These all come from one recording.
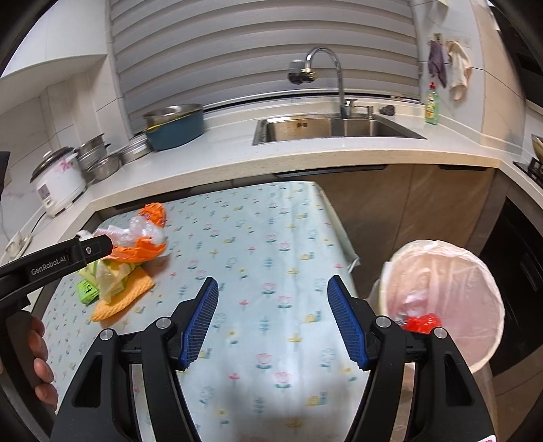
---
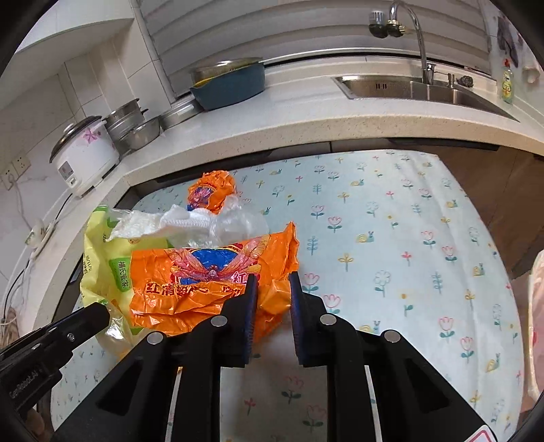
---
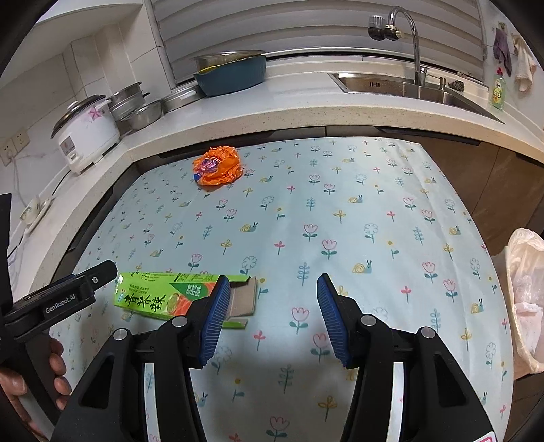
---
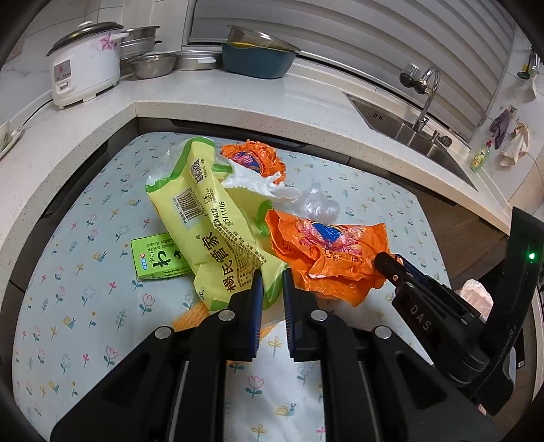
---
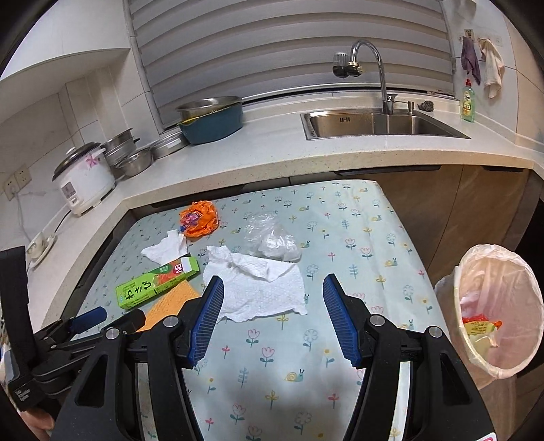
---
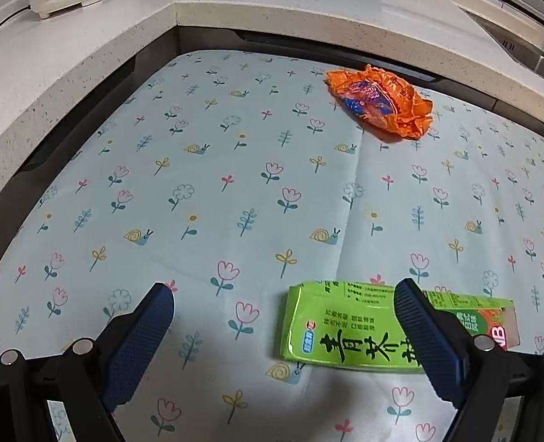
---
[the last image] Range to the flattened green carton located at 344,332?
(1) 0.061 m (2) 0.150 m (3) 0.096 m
2
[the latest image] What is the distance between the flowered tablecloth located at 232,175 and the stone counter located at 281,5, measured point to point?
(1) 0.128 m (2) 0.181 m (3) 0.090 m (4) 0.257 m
4
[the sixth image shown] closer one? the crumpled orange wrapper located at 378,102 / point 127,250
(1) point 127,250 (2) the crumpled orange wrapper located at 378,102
1
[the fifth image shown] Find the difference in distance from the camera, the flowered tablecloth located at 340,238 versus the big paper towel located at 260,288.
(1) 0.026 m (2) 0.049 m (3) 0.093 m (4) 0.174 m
2
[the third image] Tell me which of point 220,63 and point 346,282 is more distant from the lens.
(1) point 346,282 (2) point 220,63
2
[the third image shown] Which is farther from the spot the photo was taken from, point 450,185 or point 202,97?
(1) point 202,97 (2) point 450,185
1
